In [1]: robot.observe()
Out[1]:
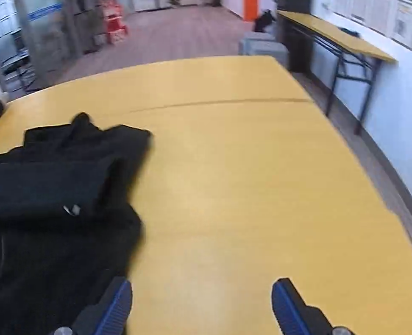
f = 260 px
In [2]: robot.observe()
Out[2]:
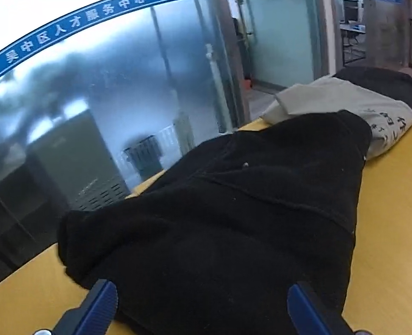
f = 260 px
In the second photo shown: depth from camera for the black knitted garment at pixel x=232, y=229 roughly 29.0 centimeters
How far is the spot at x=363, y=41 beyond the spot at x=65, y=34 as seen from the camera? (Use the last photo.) roughly 150.3 centimeters
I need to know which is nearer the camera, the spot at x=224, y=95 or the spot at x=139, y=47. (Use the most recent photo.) the spot at x=139, y=47
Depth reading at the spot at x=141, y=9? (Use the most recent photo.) roughly 113.7 centimeters
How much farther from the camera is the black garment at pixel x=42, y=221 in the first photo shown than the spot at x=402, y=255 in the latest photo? 9.0 centimeters
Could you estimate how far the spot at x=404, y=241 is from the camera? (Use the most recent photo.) roughly 30.9 centimeters
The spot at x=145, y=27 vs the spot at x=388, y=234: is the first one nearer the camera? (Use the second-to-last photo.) no
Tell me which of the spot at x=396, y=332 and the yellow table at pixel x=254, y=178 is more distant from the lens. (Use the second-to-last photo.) the yellow table at pixel x=254, y=178
